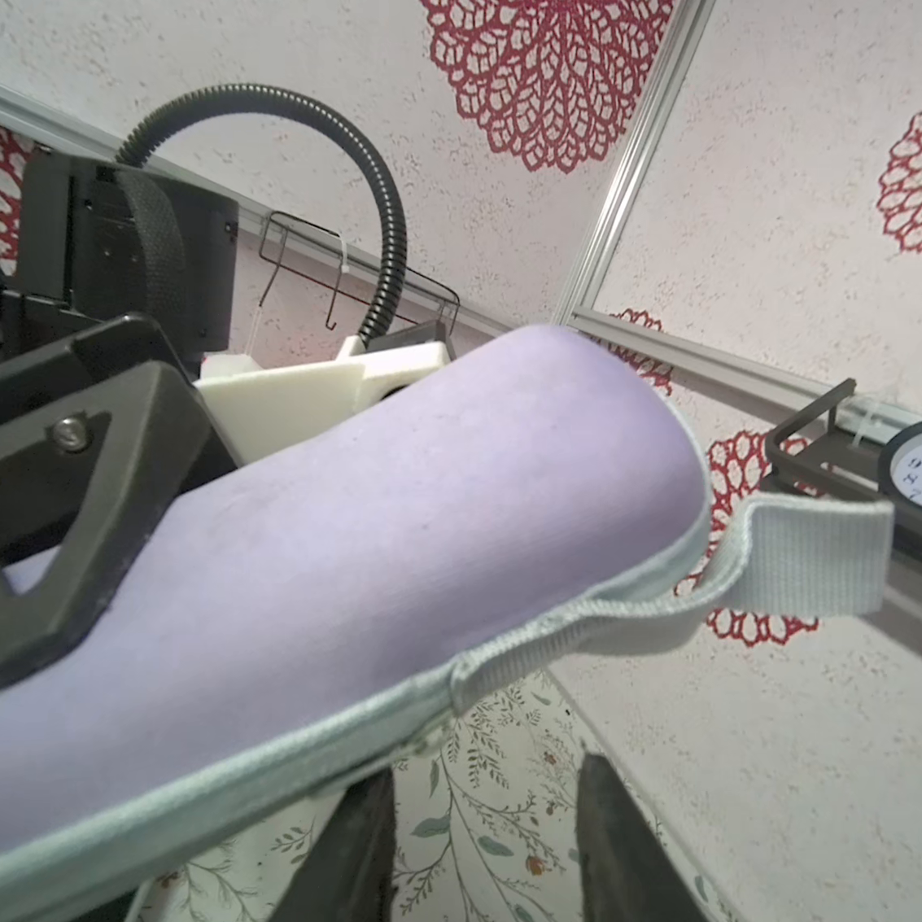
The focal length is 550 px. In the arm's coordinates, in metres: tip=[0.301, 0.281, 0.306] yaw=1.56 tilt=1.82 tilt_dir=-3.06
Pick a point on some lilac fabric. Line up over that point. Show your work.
Lilac fabric: pixel (316, 578)
Spot straight below the gripper: (489, 789)
Gap right in the picture ~ -0.039 m
Gap up in the picture ~ -0.002 m
Picture right, in the arm's axes = (cos(yaw), sin(yaw)) = (cos(1.56), sin(1.56)) = (0.011, 1.000)
Picture up, in the arm's axes = (-sin(yaw), cos(yaw)) = (-1.000, 0.011)
Move = gap right * picture right + gap up * picture up = -0.039 * (0.011, 1.000) + (-0.002) * (-1.000, 0.011) = (0.002, -0.039) m
Goal = tip + move = (0.301, 0.281) + (0.002, -0.039) = (0.303, 0.242) m
Distance to move = sqrt(0.002**2 + (-0.039)**2) = 0.039 m
Lined up to begin with (within 0.02 m)? 0.039 >= 0.02, so no
